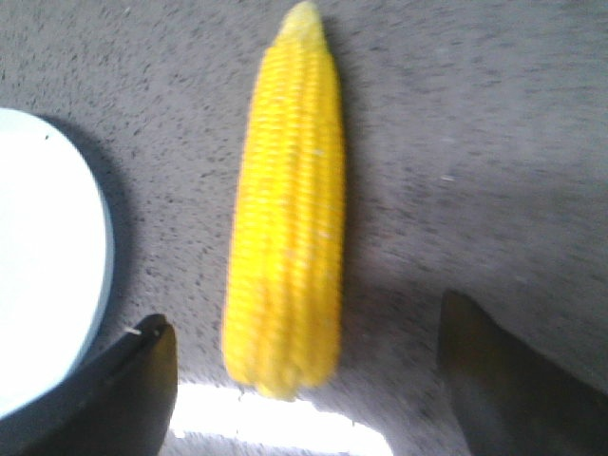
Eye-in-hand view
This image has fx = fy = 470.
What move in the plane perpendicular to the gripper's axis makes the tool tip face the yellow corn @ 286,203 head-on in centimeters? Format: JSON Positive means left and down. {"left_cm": 1.0, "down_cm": -0.9}
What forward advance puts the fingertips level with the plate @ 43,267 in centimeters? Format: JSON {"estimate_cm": 13.2}
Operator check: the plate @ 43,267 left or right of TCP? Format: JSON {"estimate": "left"}
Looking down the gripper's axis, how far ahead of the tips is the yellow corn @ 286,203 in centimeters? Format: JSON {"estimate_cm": 8.2}
